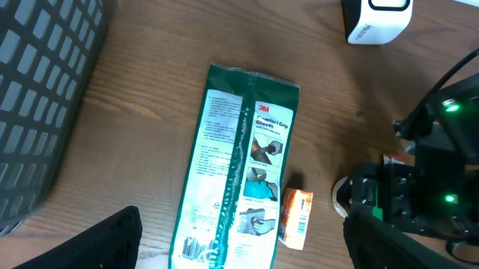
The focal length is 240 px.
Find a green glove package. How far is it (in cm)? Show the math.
Location: (225, 235)
Endpoints: (188, 165), (281, 182)
Span in the image = √((281 − 188)² + (182 − 165)²) = 95 px
Real span ≈ 13.0 cm
Depth = focal length × real span ÷ span in the image = 240 × 13.0 ÷ 95 = 32.8 cm
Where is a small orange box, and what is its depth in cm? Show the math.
Location: (296, 198)
Endpoints: (289, 247), (299, 190)
Span in the image = √((299 − 289)² + (247 − 190)²) = 58 px
Real span ≈ 7.5 cm
Depth = focal length × real span ÷ span in the image = 240 × 7.5 ÷ 58 = 31.0 cm
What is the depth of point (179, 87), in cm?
37.7
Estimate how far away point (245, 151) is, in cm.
32.6
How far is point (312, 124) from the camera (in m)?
0.396
